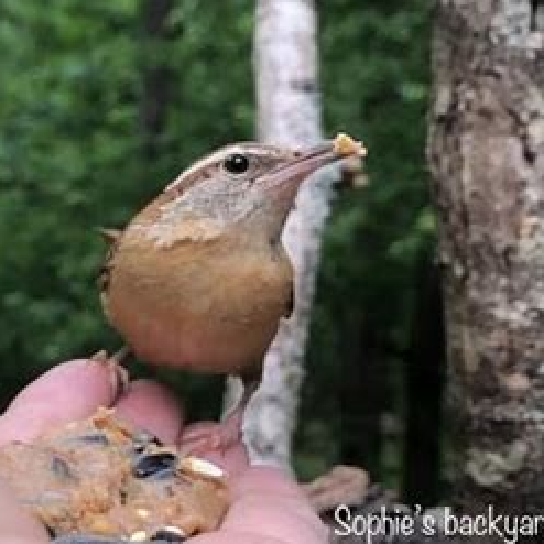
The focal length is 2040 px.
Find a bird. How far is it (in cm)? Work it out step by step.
Position in the image: (212, 269)
Opposite edges: (188, 450), (269, 144)
Size in pixels = √((269 - 188)² + (450 - 144)²) = 317 px
Real size ≈ 9.0 cm
Distance from the camera = focal length · real size / size in pixels = 2040 · 9.0 / 317 = 57.9 cm
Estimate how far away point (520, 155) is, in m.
0.689
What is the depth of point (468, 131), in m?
0.696
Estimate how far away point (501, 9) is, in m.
0.689
